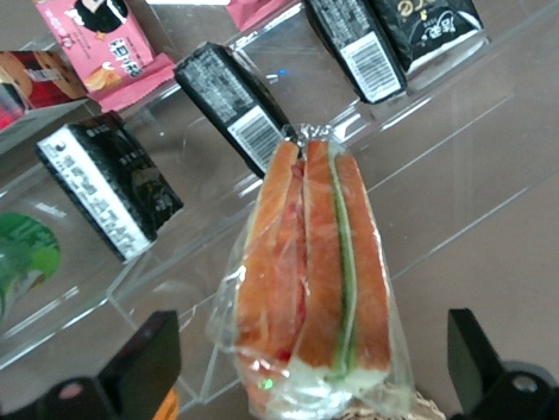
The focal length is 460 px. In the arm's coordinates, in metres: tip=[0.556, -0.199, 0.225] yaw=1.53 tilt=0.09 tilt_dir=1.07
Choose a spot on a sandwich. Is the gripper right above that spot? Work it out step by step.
Sandwich: pixel (312, 276)
Where the gripper would land: (317, 314)
Gap right in the picture: about -0.002 m
Gap up in the picture: about 0.013 m
Picture right, in the arm's axes = (cos(yaw), sin(yaw)) = (cos(1.53), sin(1.53)) = (0.041, 0.999)
Picture up, in the arm's axes = (-sin(yaw), cos(yaw)) = (-0.999, 0.041)
Move = gap right * picture right + gap up * picture up = -0.002 * (0.041, 0.999) + 0.013 * (-0.999, 0.041) = (-0.013, -0.001) m
New position = tip + move = (0.556, -0.199) + (-0.013, -0.001) = (0.543, -0.200) m
Length of the move = sqrt((-0.013)^2 + (-0.001)^2) = 0.013 m
Lined up (within 0.02 m)? 0.013 < 0.02, so yes
